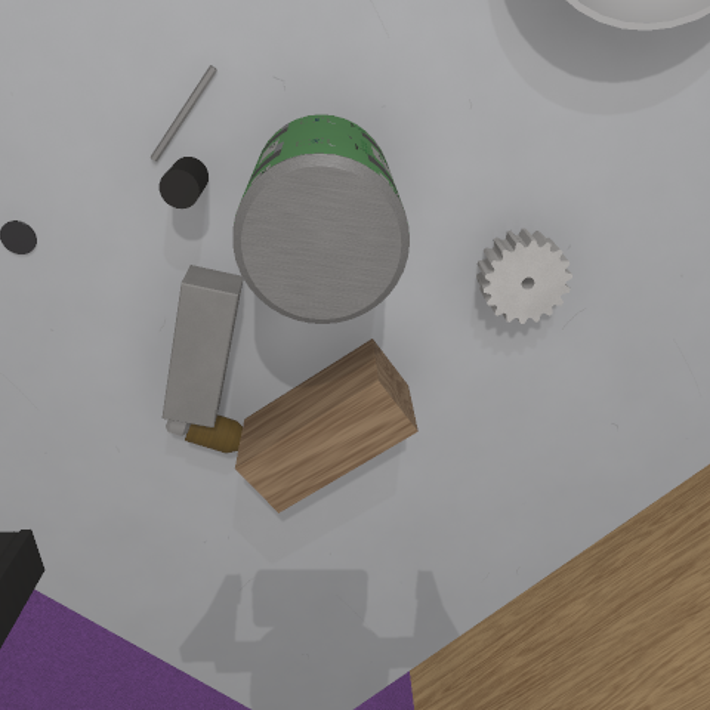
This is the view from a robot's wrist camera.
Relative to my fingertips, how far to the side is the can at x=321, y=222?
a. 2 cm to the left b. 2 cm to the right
a
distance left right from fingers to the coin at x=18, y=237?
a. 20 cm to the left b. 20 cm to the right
a
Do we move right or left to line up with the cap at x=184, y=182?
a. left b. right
a
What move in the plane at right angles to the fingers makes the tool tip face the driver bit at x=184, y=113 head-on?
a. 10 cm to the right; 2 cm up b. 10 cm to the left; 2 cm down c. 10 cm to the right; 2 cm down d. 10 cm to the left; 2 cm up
d
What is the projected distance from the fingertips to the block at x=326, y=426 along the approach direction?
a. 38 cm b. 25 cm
b
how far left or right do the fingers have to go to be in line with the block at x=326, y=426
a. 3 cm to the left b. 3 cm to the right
a
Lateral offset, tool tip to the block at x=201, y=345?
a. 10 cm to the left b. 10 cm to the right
a
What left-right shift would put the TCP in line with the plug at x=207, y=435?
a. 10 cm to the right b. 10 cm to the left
b
